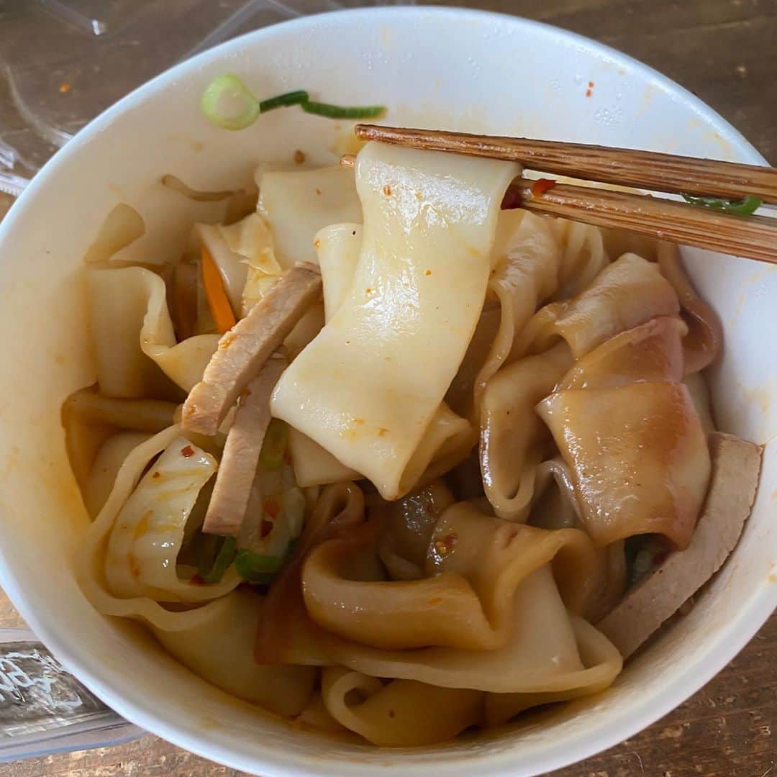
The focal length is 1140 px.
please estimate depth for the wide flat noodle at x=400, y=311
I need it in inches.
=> Around 8.8 inches.
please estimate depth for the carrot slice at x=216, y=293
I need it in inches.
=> Around 10.1 inches.
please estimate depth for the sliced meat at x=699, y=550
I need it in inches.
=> Around 8.3 inches.
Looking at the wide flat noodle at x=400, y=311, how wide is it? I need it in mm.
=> Around 25 millimetres.
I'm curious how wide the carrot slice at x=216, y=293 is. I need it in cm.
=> Around 0.5 centimetres.
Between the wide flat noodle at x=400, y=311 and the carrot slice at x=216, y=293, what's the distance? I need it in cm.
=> Around 5.2 centimetres.
